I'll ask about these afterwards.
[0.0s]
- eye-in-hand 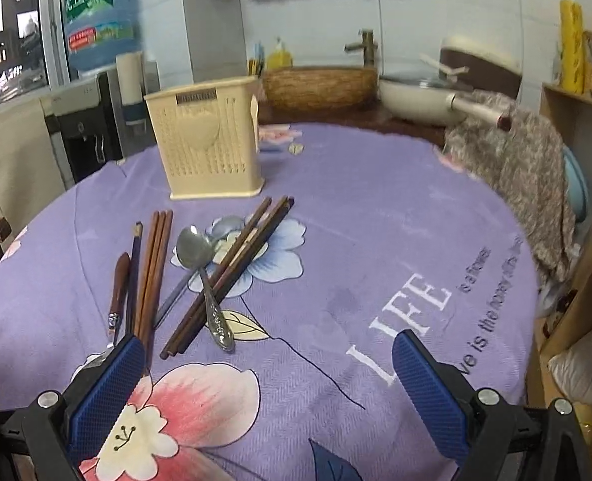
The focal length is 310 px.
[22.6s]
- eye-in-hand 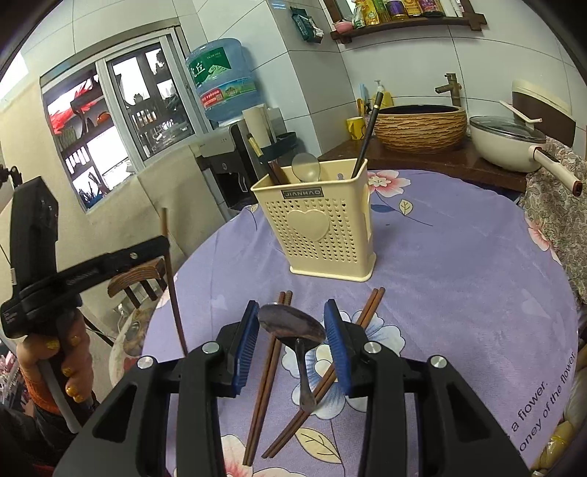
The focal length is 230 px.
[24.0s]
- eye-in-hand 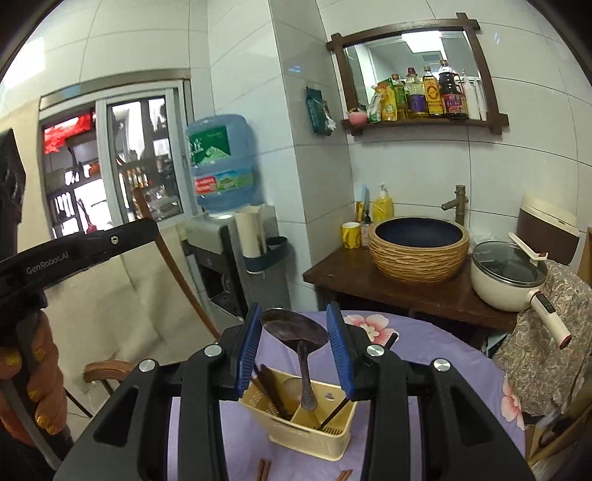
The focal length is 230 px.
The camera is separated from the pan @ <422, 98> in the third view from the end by 67.3 cm.
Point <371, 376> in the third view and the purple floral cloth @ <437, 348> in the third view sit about 47.9 cm from each other.
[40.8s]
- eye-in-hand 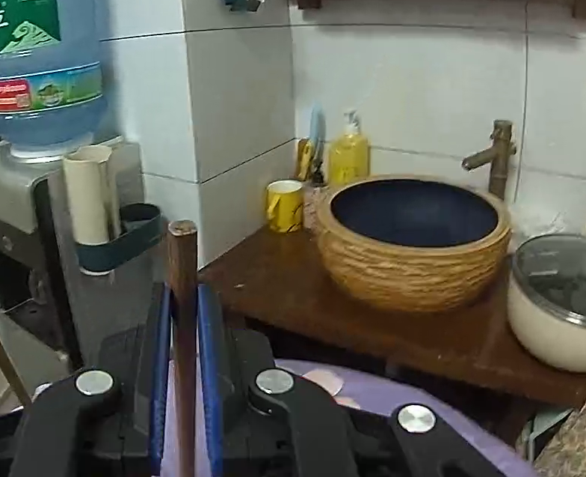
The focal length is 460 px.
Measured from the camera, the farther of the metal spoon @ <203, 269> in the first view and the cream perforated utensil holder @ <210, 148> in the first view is the cream perforated utensil holder.
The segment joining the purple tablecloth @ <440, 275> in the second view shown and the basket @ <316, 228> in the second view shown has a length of 18.3 cm.
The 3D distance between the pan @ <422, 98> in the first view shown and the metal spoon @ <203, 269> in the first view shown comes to 68.7 cm.
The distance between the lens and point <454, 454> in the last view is 7.0 cm.
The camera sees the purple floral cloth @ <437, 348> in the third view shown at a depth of 40.5 cm.
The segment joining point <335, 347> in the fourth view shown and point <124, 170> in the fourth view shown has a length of 55.9 cm.
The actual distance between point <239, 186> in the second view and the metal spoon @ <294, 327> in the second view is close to 101.5 cm.
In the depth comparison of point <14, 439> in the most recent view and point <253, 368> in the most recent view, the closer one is point <14, 439> in the most recent view.
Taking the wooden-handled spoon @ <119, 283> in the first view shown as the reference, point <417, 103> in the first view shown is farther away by 43.7 cm.
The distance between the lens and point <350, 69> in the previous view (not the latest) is 81.3 cm.
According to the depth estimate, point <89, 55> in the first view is 70.9 cm from the camera.
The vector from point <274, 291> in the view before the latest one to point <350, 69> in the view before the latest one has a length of 113.4 cm.
